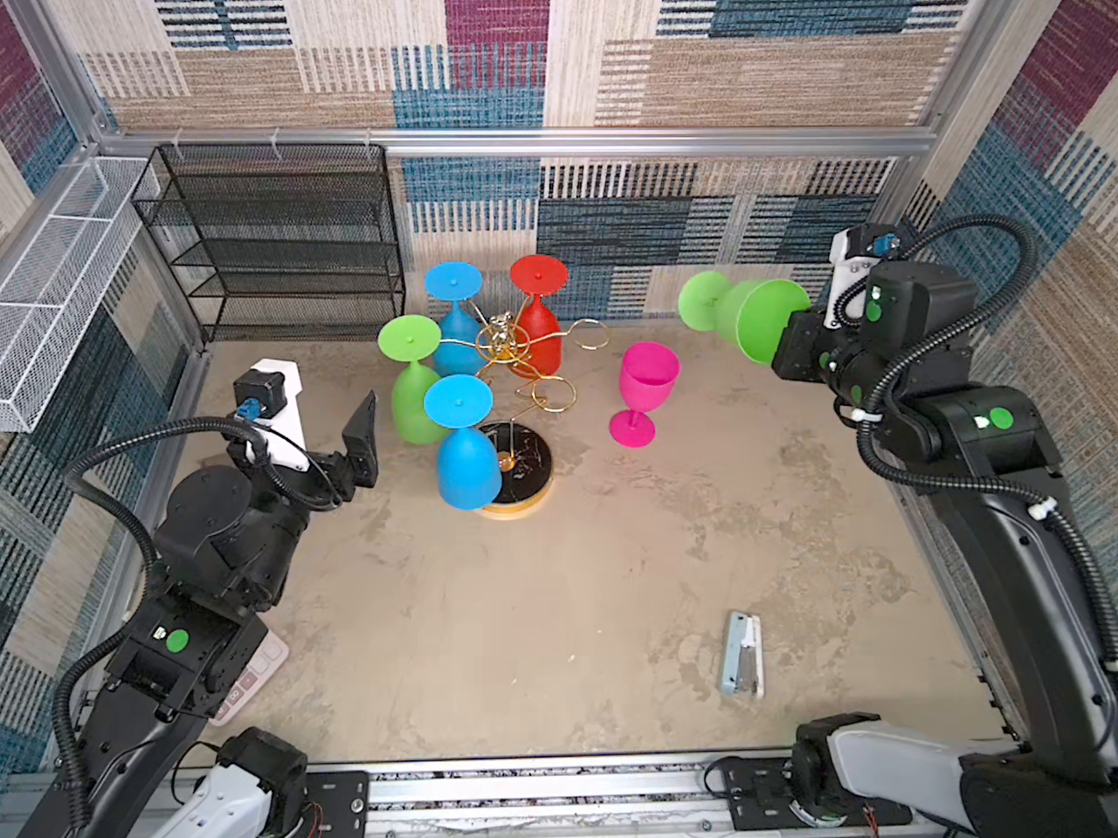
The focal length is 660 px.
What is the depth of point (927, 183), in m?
0.998
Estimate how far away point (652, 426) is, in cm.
108.5
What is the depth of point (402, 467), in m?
1.050
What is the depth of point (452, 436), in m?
0.779
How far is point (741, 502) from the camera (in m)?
0.997
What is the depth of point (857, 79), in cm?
91.9
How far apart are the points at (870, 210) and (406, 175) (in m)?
0.755
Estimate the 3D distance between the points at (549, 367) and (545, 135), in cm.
34.7
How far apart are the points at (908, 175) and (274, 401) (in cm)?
99.9
